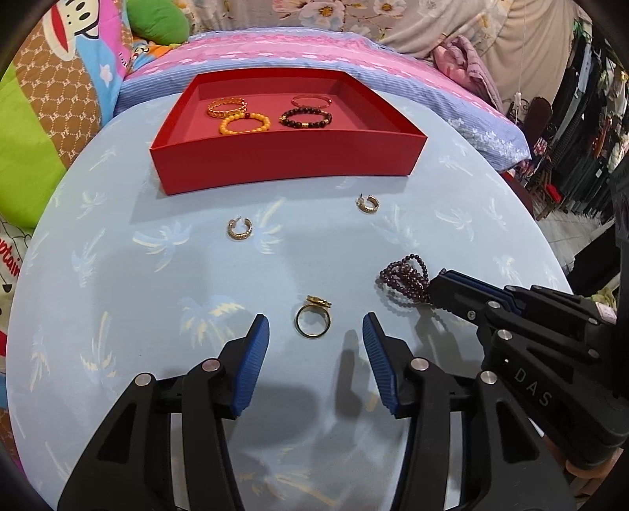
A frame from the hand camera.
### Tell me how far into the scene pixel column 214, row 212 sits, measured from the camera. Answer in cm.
17.4

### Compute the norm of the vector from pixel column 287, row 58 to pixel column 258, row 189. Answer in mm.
429

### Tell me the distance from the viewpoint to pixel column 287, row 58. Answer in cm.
39.8

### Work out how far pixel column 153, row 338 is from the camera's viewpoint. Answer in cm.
11.6

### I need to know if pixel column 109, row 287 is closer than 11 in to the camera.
yes

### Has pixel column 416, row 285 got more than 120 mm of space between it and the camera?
yes

